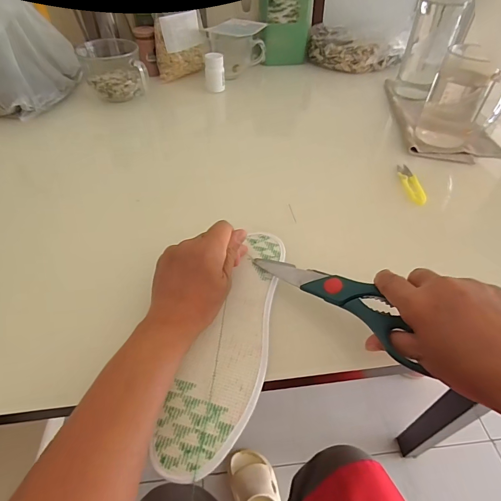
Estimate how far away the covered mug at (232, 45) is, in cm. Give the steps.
Edge pixels: (209, 49), (265, 49)
Physical size ≈ 11.5 cm
Size in the image = 265 − 209 = 56 px
Focal length ≈ 330 px
Distance from the camera = focal length × physical size ÷ size in the image = 330 × 11.5 ÷ 56 = 67.8 cm
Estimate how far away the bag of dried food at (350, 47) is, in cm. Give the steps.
Edge pixels: (307, 45), (403, 54)
Physical size ≈ 21.8 cm
Size in the image = √((403 − 307)² + (54 − 45)²) = 96 px
Distance from the camera = focal length × physical size ÷ size in the image = 330 × 21.8 ÷ 96 = 74.9 cm
